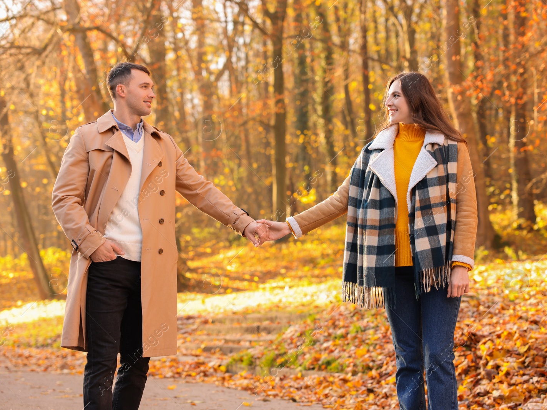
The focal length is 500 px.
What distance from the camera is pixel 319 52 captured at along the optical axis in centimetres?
1611

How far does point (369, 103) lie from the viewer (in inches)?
621

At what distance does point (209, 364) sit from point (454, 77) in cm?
694

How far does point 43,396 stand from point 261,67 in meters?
14.2

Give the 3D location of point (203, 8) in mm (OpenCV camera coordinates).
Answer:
(-2269, -6359, 16374)

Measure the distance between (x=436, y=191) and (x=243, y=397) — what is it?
131 inches

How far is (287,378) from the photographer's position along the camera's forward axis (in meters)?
5.67

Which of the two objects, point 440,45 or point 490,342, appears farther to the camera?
point 440,45

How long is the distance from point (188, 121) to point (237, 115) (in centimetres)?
175

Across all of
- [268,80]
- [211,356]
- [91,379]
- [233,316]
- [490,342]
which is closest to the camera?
[91,379]

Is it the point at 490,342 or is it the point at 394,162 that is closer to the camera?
the point at 394,162

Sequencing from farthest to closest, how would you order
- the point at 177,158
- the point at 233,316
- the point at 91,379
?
1. the point at 233,316
2. the point at 177,158
3. the point at 91,379

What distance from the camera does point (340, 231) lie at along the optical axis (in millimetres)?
16996

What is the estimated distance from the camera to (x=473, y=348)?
15.6 ft

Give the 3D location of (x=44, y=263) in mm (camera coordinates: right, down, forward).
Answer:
(-9684, 2459, 21639)

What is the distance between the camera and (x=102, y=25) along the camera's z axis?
11349 mm

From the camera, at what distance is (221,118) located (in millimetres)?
16782

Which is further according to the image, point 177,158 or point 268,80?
point 268,80

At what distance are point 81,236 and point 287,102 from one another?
21404 millimetres

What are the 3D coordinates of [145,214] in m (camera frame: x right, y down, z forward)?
(-0.75, 0.06, 2.96)

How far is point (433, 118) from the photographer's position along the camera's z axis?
286cm

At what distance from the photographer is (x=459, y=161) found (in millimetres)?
2770

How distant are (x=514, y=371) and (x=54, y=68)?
9687 mm
